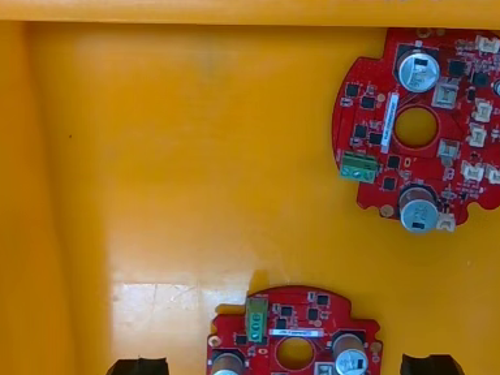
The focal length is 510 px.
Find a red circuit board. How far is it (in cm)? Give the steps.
Pixel: (320, 319)
Opposite edges: (208, 359), (379, 370)
Size in pixels = sqrt((379 - 208)^2 + (370 - 359)^2) = 171 px
True size: about 9.1 cm
Distance from the camera = focal length * true size / size in pixels = 510 * 9.1 / 171 = 27.1 cm
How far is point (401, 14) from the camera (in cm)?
15.6
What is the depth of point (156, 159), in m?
0.241
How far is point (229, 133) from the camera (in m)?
0.237
